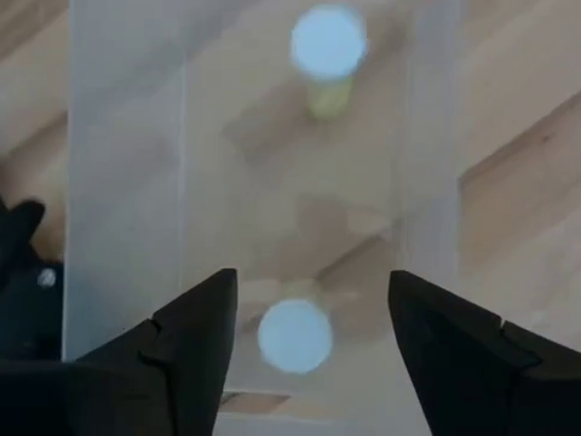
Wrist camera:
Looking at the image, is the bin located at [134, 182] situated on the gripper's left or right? Left
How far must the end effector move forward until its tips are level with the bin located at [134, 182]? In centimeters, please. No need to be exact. 12 cm
